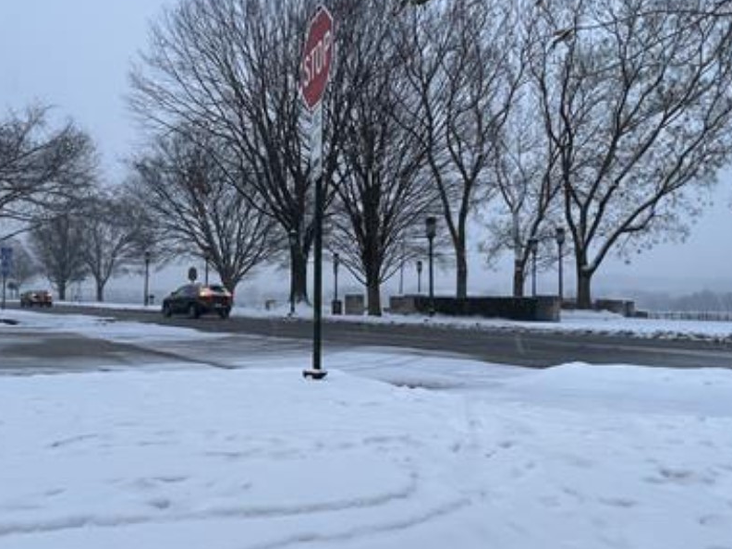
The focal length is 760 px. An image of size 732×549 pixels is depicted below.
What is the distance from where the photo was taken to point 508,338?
17853 mm

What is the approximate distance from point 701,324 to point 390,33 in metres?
14.9

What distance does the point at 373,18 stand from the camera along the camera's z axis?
2415 centimetres

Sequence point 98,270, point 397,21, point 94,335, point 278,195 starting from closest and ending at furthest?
point 94,335, point 397,21, point 278,195, point 98,270

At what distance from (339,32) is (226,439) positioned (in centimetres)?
2181

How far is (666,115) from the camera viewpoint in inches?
1068

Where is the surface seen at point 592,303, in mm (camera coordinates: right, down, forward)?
(11221, 1444, 39114)

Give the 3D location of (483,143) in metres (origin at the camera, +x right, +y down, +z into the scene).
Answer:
(4.28, -4.87, 28.57)

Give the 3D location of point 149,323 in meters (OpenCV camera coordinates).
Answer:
(-6.42, 1.42, 21.75)

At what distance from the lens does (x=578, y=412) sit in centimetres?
592

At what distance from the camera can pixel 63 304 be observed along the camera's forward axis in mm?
60108

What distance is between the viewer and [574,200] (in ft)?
101

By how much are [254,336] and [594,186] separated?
17899 mm

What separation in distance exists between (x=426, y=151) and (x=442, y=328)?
8399 mm

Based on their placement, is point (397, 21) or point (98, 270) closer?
point (397, 21)

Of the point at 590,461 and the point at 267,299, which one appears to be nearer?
the point at 590,461

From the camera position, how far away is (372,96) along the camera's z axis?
25.9m

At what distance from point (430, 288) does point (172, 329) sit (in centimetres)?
2629

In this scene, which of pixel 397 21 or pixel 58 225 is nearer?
pixel 397 21

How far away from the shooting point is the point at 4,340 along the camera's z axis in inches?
494

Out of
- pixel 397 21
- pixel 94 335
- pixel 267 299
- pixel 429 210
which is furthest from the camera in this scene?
pixel 267 299

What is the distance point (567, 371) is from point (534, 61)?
758 inches

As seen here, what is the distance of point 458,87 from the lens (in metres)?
26.4
